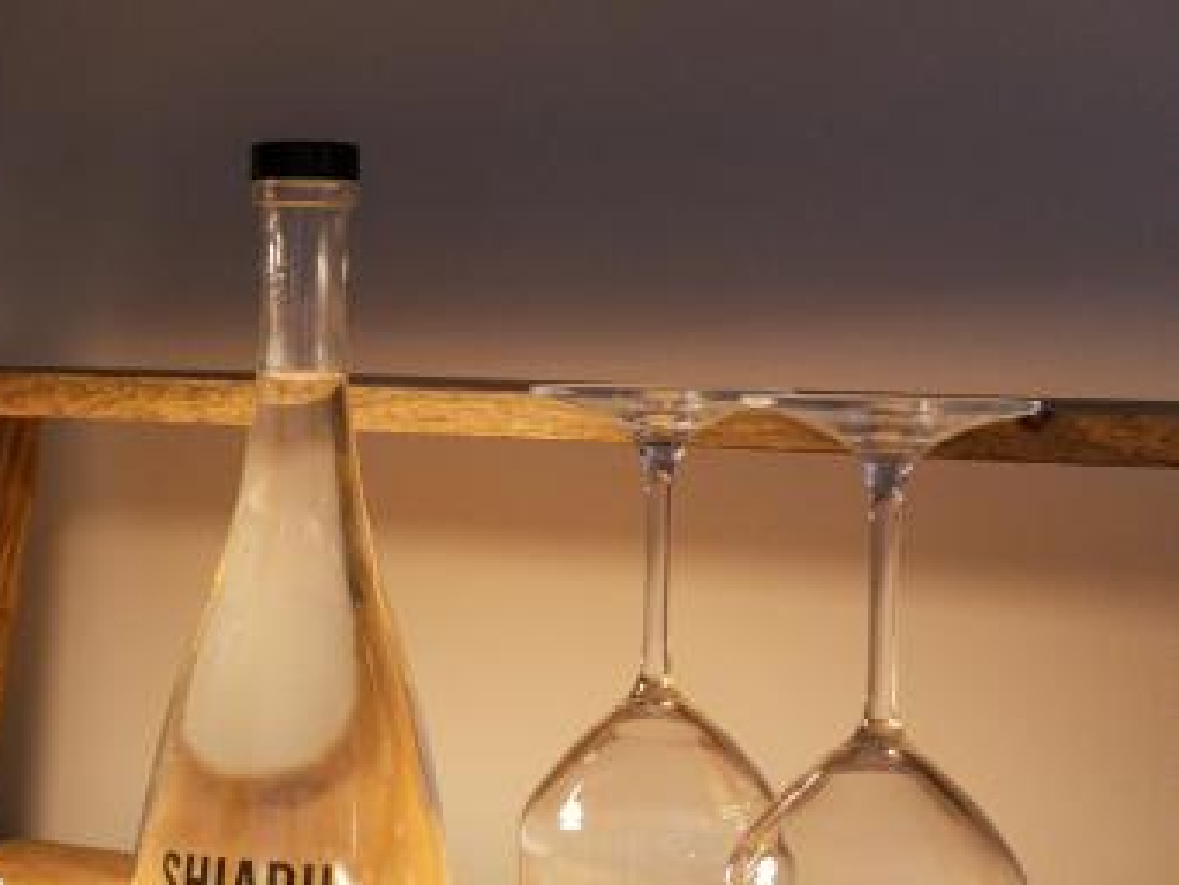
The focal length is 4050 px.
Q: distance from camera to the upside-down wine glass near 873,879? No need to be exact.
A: Around 4 ft.
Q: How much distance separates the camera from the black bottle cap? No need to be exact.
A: Around 4 ft.
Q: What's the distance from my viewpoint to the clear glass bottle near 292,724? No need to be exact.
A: Around 4 ft.
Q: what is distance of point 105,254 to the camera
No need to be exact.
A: Around 5 ft.
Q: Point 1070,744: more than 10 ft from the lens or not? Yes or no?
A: No.
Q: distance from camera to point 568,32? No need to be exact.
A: Around 5 ft.
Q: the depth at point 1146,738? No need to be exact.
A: Around 5 ft.
